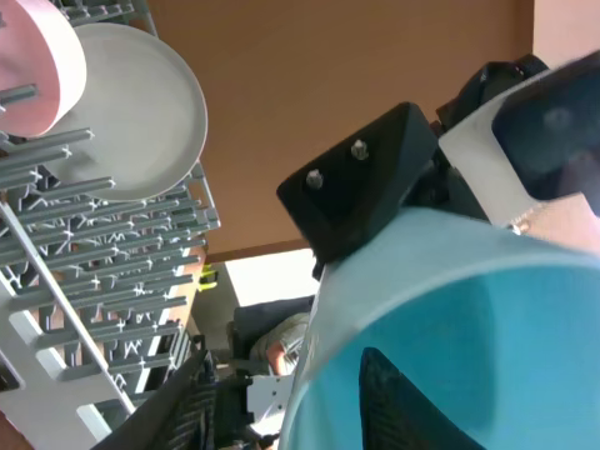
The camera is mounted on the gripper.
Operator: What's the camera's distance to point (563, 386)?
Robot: roughly 0.099 metres
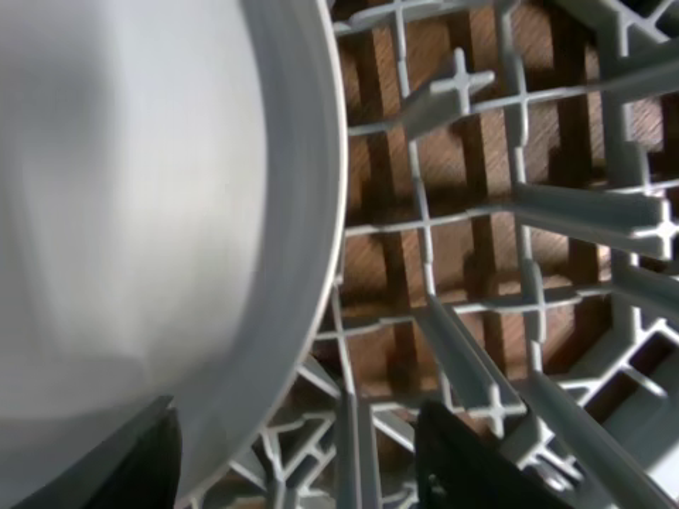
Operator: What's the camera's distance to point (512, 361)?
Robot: roughly 0.204 metres
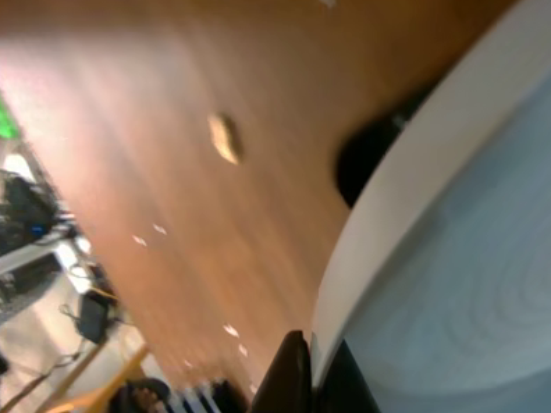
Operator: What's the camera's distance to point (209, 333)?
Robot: roughly 0.368 metres
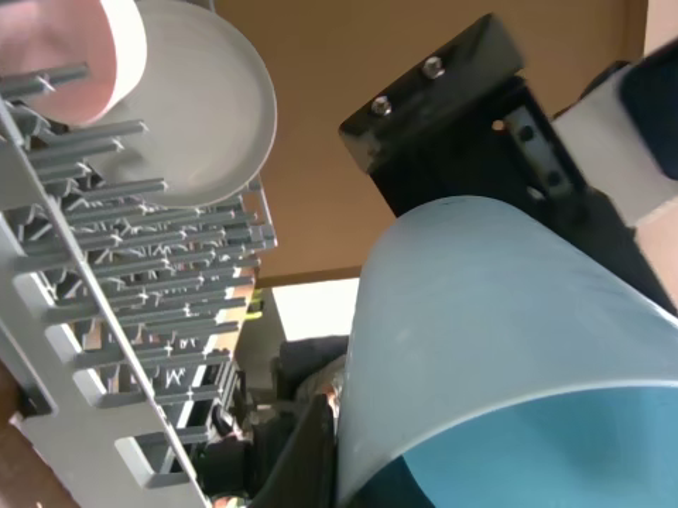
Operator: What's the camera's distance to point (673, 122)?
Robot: roughly 0.155 metres
